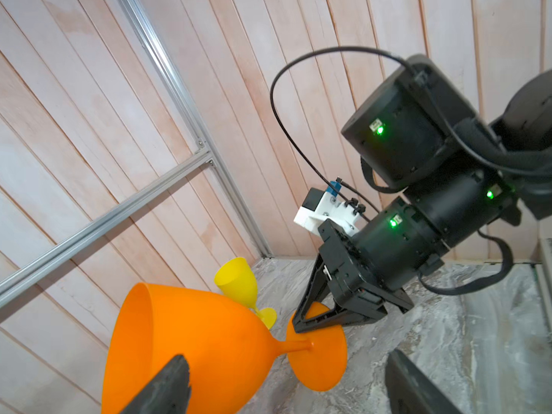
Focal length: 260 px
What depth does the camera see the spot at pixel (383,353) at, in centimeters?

44.1 cm

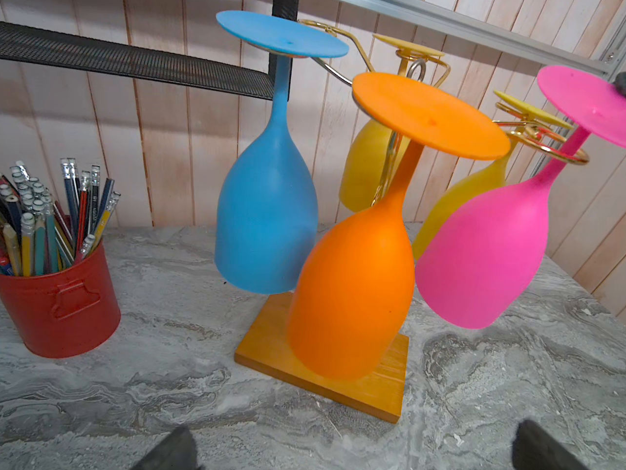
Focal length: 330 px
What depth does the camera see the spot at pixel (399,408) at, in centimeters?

37.6 cm

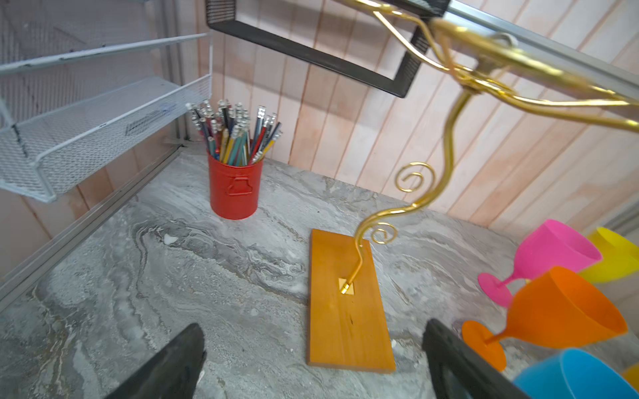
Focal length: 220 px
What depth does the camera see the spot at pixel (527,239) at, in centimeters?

41.4 cm

